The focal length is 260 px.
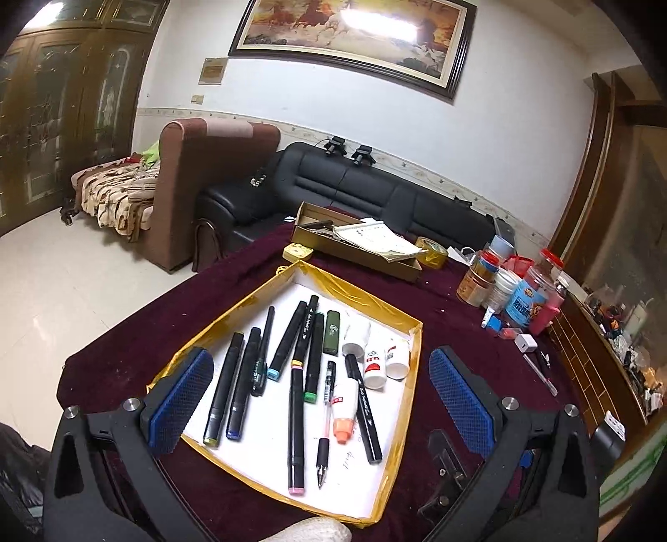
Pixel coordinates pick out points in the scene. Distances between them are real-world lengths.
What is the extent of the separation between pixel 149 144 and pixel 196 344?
127.69 inches

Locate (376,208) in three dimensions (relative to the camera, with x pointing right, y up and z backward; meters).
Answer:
(0.352, 0.428, -1.598)

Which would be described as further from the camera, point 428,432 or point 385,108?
point 385,108

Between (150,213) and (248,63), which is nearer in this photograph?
(150,213)

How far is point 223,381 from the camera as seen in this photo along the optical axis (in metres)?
0.23

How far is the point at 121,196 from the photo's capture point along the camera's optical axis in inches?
50.61

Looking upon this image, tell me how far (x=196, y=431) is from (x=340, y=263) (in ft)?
1.42

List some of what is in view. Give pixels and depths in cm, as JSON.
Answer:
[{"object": "tray", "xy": [367, 298], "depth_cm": 40.4}]

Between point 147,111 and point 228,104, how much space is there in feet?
4.39

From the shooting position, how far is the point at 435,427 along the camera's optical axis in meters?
0.27

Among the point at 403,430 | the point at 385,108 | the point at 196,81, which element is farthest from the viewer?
the point at 196,81

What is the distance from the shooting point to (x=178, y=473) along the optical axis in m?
0.14

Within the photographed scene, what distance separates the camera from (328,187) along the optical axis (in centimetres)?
163.4

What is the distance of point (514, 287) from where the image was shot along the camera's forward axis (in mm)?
548

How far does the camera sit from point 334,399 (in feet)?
0.82

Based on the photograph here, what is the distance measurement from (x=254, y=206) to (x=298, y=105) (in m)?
0.99

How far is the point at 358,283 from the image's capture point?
50.4 cm

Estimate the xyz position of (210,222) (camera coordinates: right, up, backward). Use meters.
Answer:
(-0.625, 0.293, -1.339)
